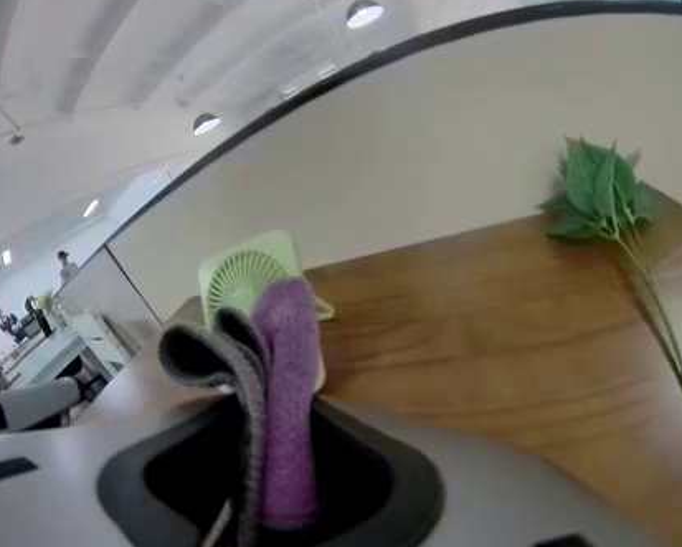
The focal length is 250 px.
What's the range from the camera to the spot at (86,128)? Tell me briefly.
About 2.281 m from the camera.
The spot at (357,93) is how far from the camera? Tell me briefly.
0.297 m.
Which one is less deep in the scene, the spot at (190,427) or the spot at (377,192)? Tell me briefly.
Should be the spot at (190,427).
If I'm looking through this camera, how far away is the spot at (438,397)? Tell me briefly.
Estimated at 0.189 m.
